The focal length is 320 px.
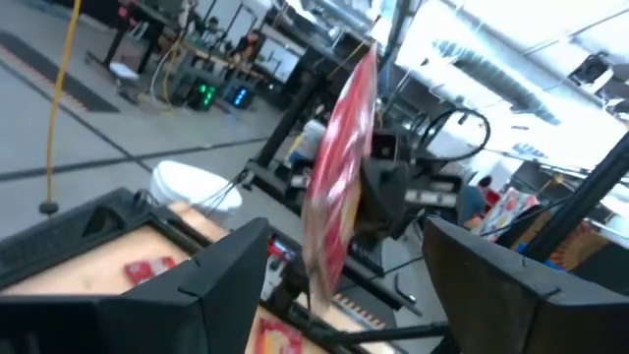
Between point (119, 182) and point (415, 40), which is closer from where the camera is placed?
point (119, 182)

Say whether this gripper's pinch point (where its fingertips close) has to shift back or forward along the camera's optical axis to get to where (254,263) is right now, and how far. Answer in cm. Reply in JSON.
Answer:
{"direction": "back", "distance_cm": 2.0}

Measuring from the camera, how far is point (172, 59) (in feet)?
13.793

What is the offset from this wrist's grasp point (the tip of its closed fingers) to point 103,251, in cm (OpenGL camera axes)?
(-41.6, -11.6, -49.1)

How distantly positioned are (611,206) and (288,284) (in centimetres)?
470.0

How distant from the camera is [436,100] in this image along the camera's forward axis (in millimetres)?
4520

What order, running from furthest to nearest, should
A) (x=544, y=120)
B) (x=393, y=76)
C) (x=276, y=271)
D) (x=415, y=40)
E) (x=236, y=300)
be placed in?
(x=393, y=76), (x=415, y=40), (x=544, y=120), (x=276, y=271), (x=236, y=300)

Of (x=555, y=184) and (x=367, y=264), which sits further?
(x=555, y=184)

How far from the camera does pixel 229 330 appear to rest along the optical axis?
2.90 inches

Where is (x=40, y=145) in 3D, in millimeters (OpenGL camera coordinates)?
(-1829, 233, -2085)

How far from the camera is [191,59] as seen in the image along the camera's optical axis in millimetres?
4428

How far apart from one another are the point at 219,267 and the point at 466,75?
459.9cm

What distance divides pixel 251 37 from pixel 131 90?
2.098 meters

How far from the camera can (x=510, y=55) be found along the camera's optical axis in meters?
3.487

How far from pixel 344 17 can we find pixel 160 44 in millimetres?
2557

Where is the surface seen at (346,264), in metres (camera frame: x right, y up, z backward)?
(0.097, -0.277, -1.055)

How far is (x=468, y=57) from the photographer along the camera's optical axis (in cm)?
372.5

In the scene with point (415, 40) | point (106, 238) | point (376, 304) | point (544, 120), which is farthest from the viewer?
point (415, 40)

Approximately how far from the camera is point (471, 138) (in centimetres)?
423.5

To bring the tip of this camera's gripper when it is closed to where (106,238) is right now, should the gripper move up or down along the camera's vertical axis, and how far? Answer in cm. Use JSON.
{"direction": "down", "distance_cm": 9.5}

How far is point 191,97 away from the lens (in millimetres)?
4570

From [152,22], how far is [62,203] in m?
2.813

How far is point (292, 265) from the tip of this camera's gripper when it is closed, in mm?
650

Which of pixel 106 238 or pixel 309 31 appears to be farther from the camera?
pixel 309 31

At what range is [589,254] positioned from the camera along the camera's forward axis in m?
3.338

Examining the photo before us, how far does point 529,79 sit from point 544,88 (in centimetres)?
20.0

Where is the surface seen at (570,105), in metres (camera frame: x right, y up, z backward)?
(2.772, 0.815, -3.446)
